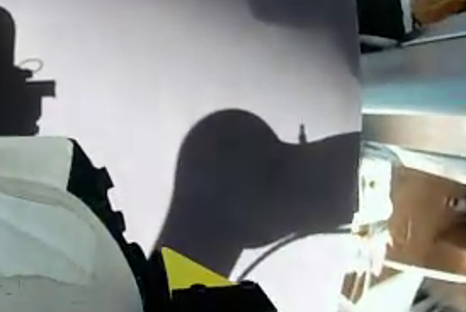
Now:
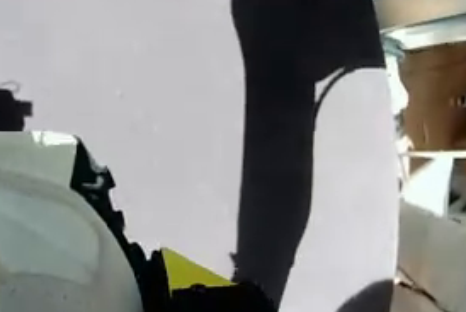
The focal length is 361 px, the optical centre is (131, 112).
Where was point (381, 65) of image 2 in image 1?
[346, 226]
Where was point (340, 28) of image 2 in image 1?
[309, 187]
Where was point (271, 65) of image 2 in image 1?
[210, 223]
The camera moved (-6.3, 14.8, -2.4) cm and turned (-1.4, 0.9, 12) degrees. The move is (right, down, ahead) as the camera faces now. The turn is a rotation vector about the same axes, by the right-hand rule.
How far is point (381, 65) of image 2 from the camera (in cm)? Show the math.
Match in image 1: (346, 226)
Lens distortion: too large to triangulate
Depth: about 43.2 cm
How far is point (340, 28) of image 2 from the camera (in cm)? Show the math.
Match in image 1: (309, 187)
Lens distortion: too large to triangulate
Depth: about 42.0 cm
